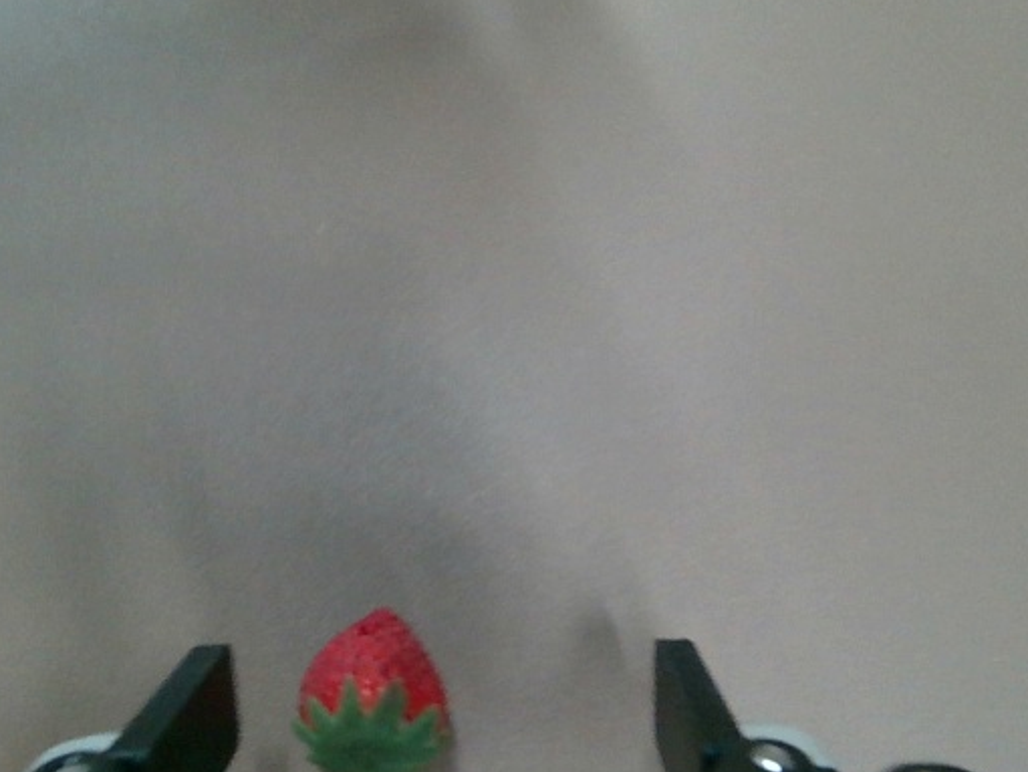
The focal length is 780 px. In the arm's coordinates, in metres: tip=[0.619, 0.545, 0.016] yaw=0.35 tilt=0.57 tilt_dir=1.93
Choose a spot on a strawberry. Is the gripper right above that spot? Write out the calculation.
Strawberry: at (375, 706)
Going straight down, the gripper lands at: (449, 700)
Error right in the image ≈ -0.015 m
Error up in the image ≈ -0.002 m
Image right, in the arm's axes = (cos(yaw), sin(yaw)) = (cos(0.35), sin(0.35)) = (0.939, 0.343)
Image up, in the arm's axes = (-sin(yaw), cos(yaw)) = (-0.343, 0.939)
Move = error right × image right + error up × image up = -0.015 × (0.939, 0.343) + (-0.002) × (-0.343, 0.939) = (-0.013, -0.007) m
Target = tip + move = (0.619, 0.545) + (-0.013, -0.007) = (0.606, 0.538) m
Distance to move = √((-0.013)² + (-0.007)²) = 0.015 m
Lined up (within 0.02 m)? 0.015 < 0.02, so yes
